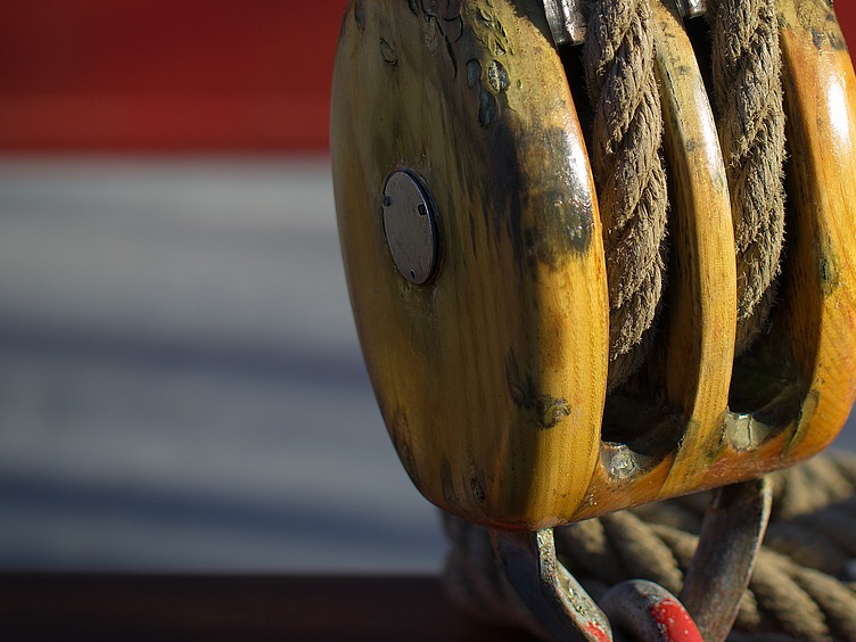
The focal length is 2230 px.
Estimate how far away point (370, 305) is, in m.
0.765
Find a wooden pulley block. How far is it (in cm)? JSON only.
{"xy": [537, 248], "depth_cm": 67.0}
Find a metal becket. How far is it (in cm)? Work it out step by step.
Location: (647, 605)
Opposite edges: (542, 625), (749, 575)
Size in the image = sqrt((749 - 542)^2 + (625 - 575)^2) = 213 px
Physical size: about 7.0 cm
Depth = focal length * physical size / size in the image = 2230 * 7.0 / 213 = 73.3 cm
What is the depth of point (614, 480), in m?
0.713
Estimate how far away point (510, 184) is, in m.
0.672
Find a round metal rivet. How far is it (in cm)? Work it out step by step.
Location: (410, 227)
Opposite edges: (400, 169), (421, 285)
Size in the image = sqrt((421 - 400)^2 + (285 - 169)^2) = 118 px
Physical size: about 3.8 cm
Depth = focal length * physical size / size in the image = 2230 * 3.8 / 118 = 71.8 cm
